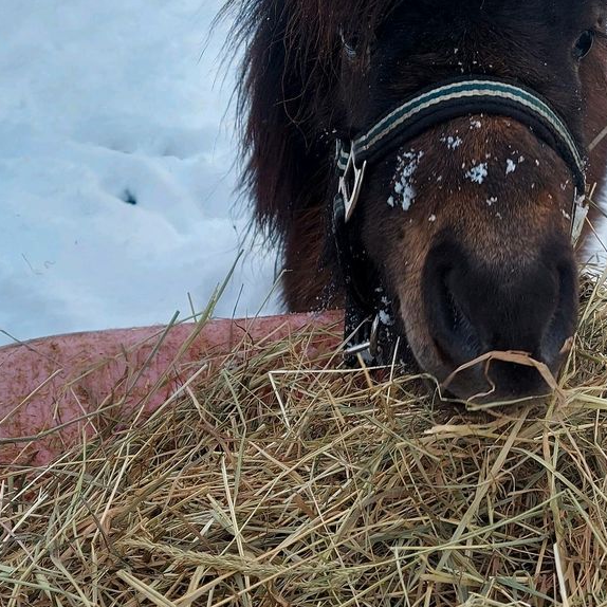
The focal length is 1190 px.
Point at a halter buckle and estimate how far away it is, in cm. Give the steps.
Location: (355, 181)
Opposite edges: (347, 222), (351, 143)
Size in the image = √((351 - 347)² + (222 - 143)²) = 79 px
Real size ≈ 5.2 cm
Distance from the camera = focal length × real size / size in the image = 1190 × 5.2 / 79 = 78.3 cm
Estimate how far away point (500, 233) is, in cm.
66.4
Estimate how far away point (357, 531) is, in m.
0.678
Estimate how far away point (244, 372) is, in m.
0.823
